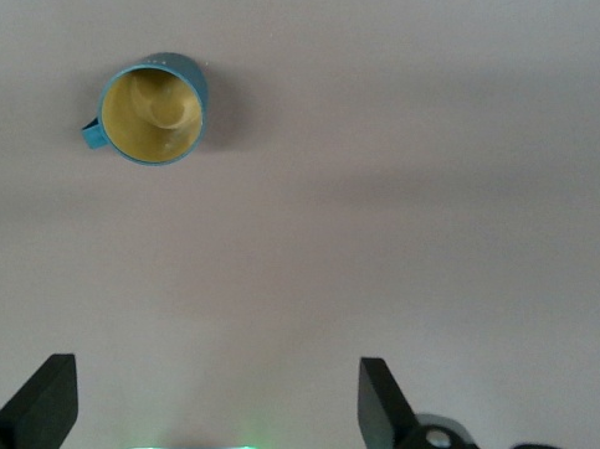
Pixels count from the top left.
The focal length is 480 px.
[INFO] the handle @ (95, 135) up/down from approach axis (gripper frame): Up by 7.9 cm.
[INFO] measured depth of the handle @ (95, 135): 39.6 cm.
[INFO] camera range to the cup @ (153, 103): 46.6 cm.
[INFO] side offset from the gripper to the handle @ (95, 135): Left by 11.8 cm.
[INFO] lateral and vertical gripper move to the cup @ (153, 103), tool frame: Left by 8.4 cm, up by 11.1 cm.
